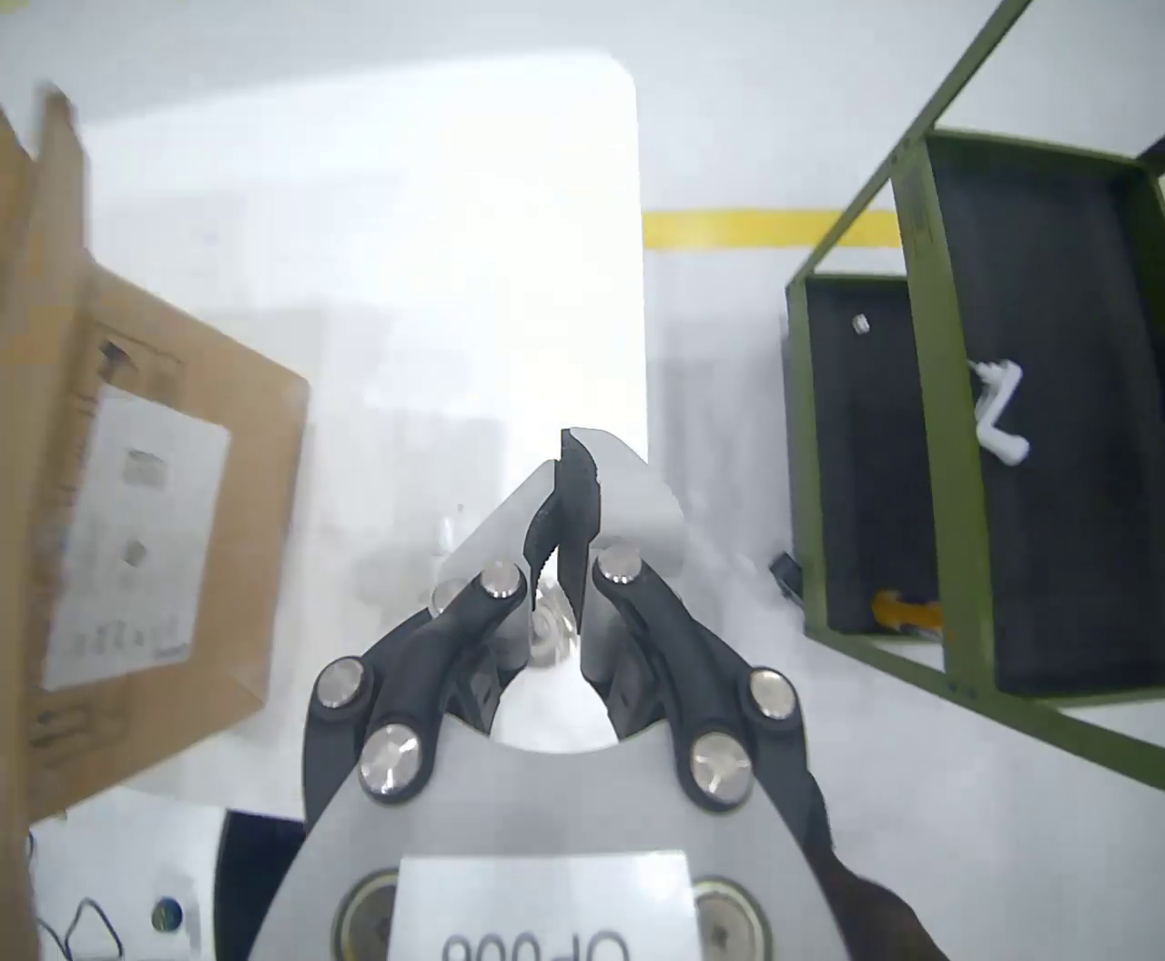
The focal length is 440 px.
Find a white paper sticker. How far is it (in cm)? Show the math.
Position in the image: (143, 511)
Endpoints: (113, 676), (163, 406)
Span in pixels = sqrt((163 - 113)**2 + (676 - 406)**2) = 275 px
True span ~ 12.7 cm
Depth = focal length * true span / span in pixels = 440 * 12.7 / 275 = 20.3 cm
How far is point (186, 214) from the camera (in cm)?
35.2
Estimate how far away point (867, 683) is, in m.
0.817
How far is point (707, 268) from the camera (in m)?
0.949
